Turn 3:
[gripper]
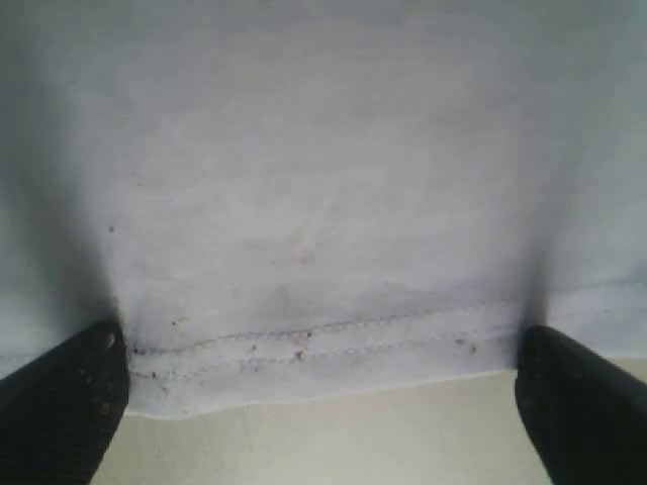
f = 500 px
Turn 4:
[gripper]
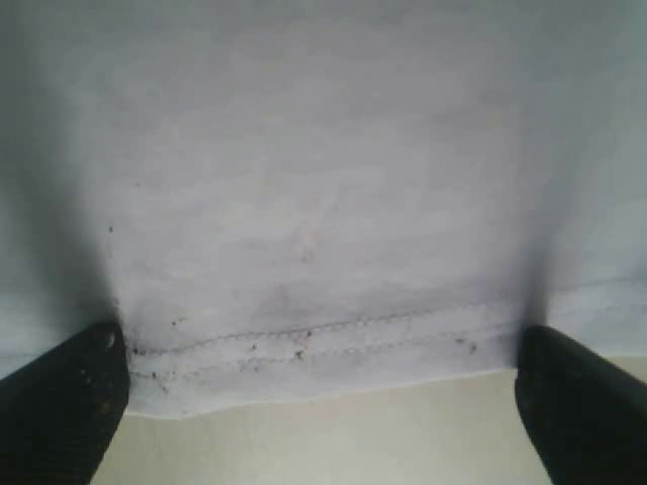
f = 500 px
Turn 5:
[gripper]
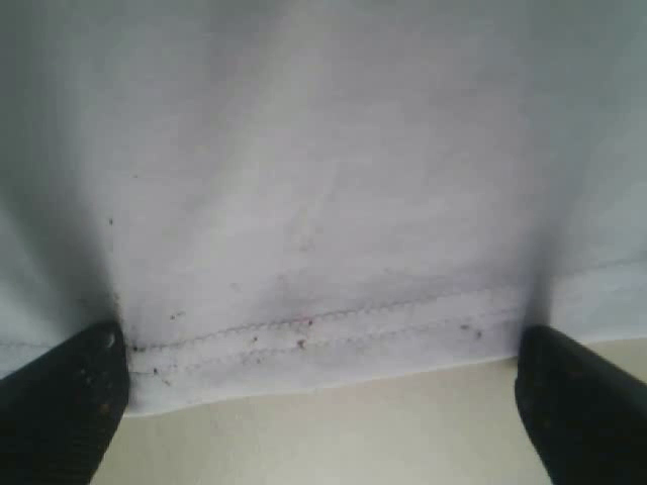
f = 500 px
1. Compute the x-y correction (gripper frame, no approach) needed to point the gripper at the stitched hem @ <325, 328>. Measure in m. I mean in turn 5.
Jog 0.001 metres right and 0.003 metres up.
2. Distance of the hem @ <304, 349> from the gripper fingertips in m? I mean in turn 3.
Around 0.004 metres, I'd say.
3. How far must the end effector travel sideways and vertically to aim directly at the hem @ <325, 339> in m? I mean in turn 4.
I'd say 0.001 metres right and 0.004 metres up.
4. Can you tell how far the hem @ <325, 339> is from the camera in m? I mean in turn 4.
I'd say 0.120 metres.
